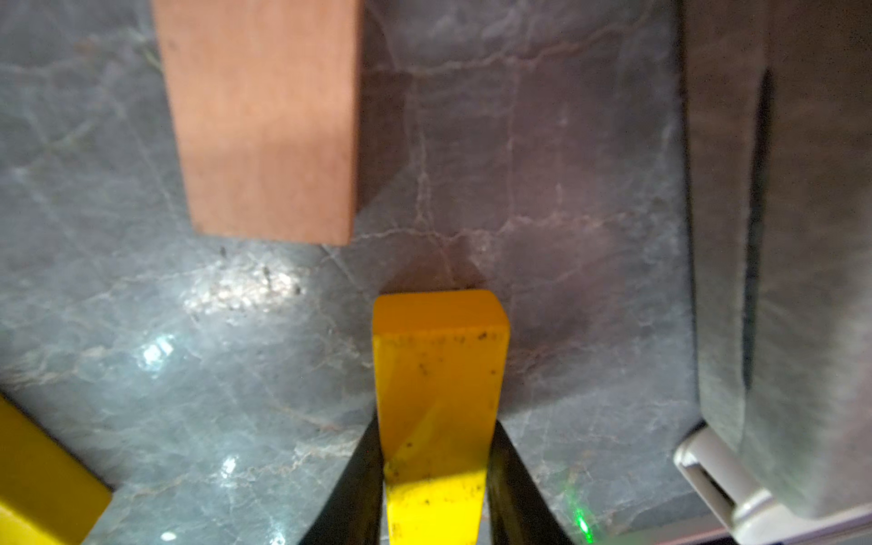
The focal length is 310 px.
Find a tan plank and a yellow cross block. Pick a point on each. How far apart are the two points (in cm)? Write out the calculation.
Tan plank: pixel (261, 63), depth ≈ 4.2 cm
Yellow cross block: pixel (440, 335), depth ≈ 6.8 cm
Gap in the image plane ≈ 4.8 cm
Depth gap = 6.8 − 4.2 = 2.6 cm
Distance = √(gap in the image plane² + depth gap²) = √(4.8² + 2.6²) = 5.5 cm
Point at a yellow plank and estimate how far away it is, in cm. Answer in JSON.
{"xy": [68, 492], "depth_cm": 8.0}
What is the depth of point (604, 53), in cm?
6.1
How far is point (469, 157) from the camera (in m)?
0.07
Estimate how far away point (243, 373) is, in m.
0.08
